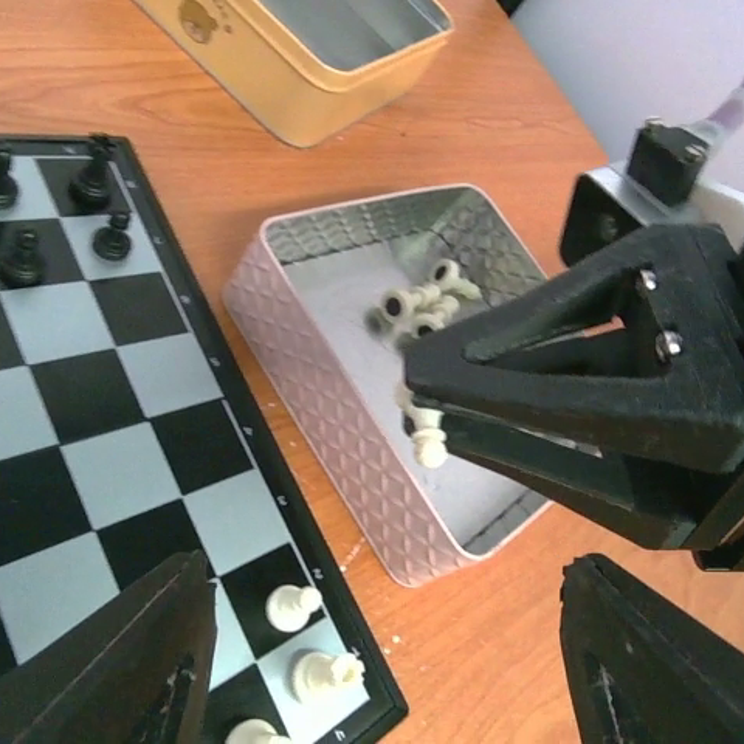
Lateral shift needed to align the end effector with the metal tin near <312, 65>? Give it in mm. Answer in JSON. Use signs: + is left.
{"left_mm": 43}

Give the depth of the white pawn near <318, 673> relative to the camera. Give it in mm. Answer in JSON.
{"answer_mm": 204}

State whether the white pawn near <318, 673> appears left or right of the gripper. Answer in JSON.
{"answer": "left"}

Should the hand be moved left or right to match up with the board near <81, 437>? Answer in JSON.
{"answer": "left"}

